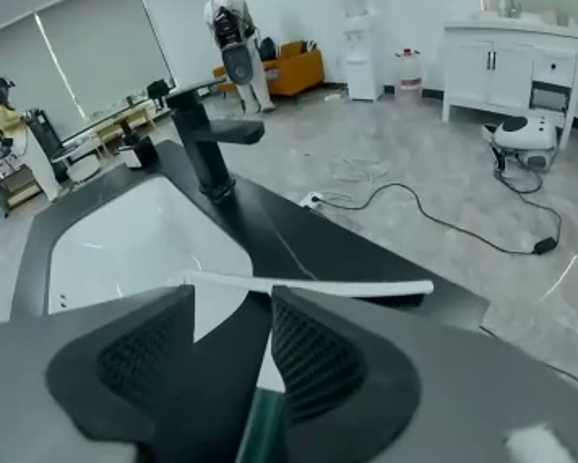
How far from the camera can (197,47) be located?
3540mm

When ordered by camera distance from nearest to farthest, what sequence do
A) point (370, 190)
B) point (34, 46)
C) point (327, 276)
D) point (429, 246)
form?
1. point (327, 276)
2. point (429, 246)
3. point (370, 190)
4. point (34, 46)

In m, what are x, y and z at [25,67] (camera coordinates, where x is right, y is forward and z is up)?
(-4.008, 1.798, 2.318)

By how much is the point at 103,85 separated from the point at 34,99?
4.003ft

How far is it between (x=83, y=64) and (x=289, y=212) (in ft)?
15.27

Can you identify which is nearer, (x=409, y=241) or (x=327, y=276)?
(x=327, y=276)

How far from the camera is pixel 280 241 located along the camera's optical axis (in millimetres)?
326

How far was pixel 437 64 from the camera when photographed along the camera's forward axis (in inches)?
77.94

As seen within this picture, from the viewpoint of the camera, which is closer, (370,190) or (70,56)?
(370,190)

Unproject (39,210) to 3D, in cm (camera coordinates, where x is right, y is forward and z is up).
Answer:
(-311.0, 214.3, 6.7)

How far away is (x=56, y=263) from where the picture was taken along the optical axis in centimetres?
37.1

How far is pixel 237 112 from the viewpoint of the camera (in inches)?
122.47

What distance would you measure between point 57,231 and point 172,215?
0.963 ft

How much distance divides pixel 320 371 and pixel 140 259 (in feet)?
1.80

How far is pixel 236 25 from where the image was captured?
2.03m

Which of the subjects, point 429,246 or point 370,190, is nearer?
point 429,246

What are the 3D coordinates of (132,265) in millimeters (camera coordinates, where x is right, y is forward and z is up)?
(-346, 494, -94)

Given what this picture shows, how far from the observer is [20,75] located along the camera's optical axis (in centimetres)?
180.6

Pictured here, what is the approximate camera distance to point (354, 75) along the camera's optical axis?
7.727 ft

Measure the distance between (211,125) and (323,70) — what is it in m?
3.33

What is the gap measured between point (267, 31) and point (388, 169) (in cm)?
300.8

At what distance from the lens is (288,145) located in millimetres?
2143

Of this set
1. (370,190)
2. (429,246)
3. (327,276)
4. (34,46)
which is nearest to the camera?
(327,276)
